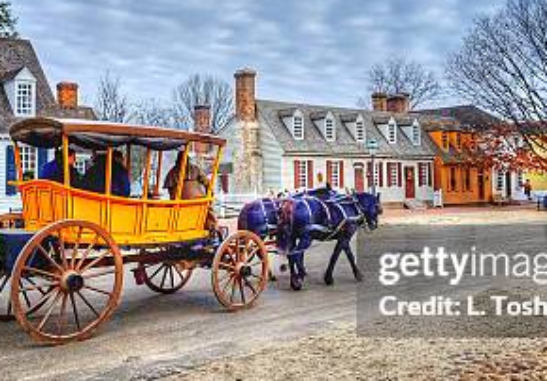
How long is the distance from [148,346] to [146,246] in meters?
1.55

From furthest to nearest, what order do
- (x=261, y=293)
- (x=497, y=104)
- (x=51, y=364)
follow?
(x=497, y=104)
(x=261, y=293)
(x=51, y=364)

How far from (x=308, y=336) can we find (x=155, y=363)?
2018mm

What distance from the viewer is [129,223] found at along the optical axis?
838 centimetres

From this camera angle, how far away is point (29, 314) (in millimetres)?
8417

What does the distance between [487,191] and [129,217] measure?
1792 inches

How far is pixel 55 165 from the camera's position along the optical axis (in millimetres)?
8458

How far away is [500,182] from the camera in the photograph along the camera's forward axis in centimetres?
5097

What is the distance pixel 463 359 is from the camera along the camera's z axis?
22.9 feet

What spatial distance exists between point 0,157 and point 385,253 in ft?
51.4

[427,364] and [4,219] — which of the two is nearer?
[427,364]

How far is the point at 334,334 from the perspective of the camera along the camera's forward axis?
8029mm

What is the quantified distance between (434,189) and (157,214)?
1566 inches

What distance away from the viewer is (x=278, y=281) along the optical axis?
40.7 feet

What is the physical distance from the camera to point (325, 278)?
1191 cm

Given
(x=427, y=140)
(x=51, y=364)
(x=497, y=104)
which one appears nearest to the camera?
(x=51, y=364)

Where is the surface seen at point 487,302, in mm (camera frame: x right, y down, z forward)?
(3275, 1703, 10064)

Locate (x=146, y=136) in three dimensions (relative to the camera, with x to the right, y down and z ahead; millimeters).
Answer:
(-1727, -735, 8566)

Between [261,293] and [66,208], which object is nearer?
[66,208]

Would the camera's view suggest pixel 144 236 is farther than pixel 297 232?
No

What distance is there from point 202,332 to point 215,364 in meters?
1.45

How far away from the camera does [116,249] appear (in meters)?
7.81

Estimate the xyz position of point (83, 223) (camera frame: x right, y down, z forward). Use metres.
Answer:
(-2.24, 0.38, 7.51)
